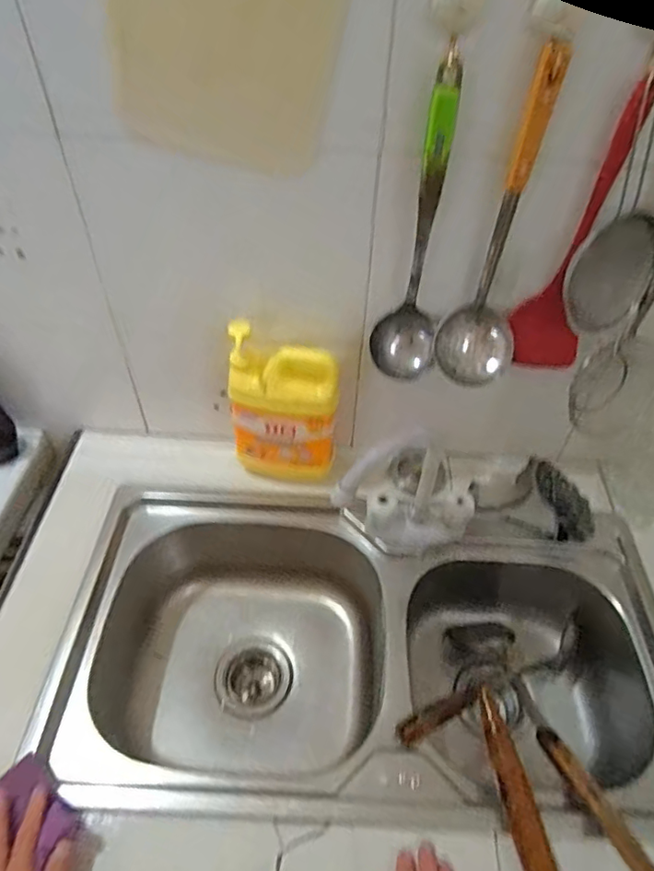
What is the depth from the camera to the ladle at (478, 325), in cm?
58.3
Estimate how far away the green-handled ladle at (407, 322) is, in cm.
58.8
